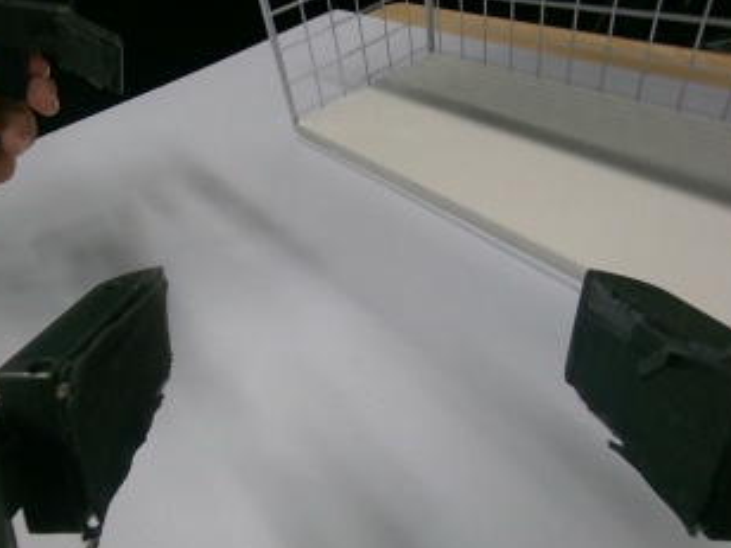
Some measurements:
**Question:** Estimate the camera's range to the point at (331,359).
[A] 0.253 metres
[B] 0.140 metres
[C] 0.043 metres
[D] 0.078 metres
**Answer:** A

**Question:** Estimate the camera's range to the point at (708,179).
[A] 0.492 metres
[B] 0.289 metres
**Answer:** B

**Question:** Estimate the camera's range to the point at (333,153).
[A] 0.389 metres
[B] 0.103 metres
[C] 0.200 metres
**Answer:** A

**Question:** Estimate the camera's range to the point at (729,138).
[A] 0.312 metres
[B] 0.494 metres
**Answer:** A

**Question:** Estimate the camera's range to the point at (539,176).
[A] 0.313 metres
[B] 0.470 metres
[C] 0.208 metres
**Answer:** A

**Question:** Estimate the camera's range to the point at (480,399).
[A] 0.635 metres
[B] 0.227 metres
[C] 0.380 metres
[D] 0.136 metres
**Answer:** B

